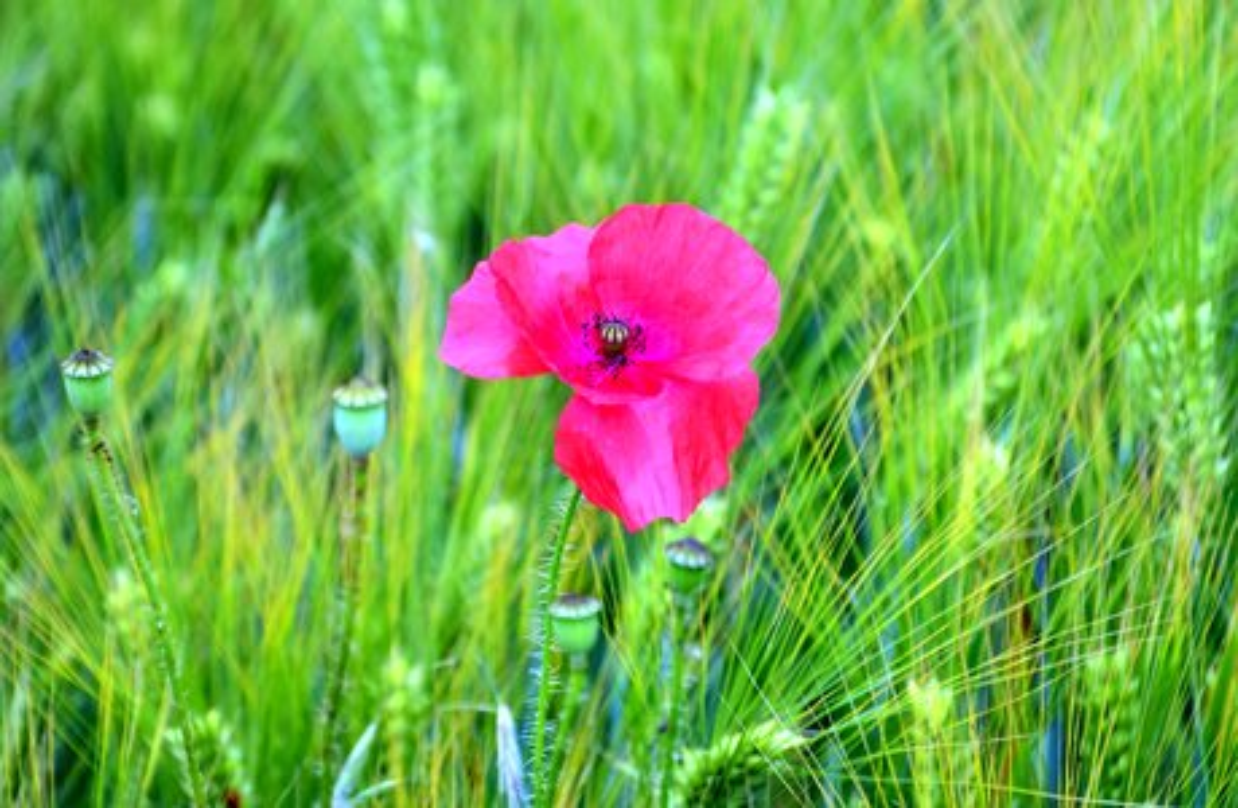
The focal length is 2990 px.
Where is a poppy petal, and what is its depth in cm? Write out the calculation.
Position in the image: (655, 448)
Edge pixels: (569, 475), (752, 416)
Apparent span = √((752 − 569)² + (475 − 416)²) = 192 px
Physical span ≈ 3.8 cm
Depth = focal length × physical span / apparent span = 2990 × 3.8 / 192 = 59.2 cm
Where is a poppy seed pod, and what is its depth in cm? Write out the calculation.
Position in the image: (361, 416)
Edge pixels: (359, 378), (359, 456)
Apparent span = 456 − 378 = 78 px
Physical span ≈ 1.7 cm
Depth = focal length × physical span / apparent span = 2990 × 1.7 / 78 = 65.2 cm
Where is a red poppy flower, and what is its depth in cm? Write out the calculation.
Position in the image: (628, 348)
Edge pixels: (515, 241), (733, 451)
Apparent span = √((733 − 515)² + (451 − 241)²) = 303 px
Physical span ≈ 6.0 cm
Depth = focal length × physical span / apparent span = 2990 × 6.0 / 303 = 59.2 cm
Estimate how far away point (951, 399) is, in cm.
71.2
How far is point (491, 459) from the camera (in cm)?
75.0
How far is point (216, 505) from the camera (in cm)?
74.0
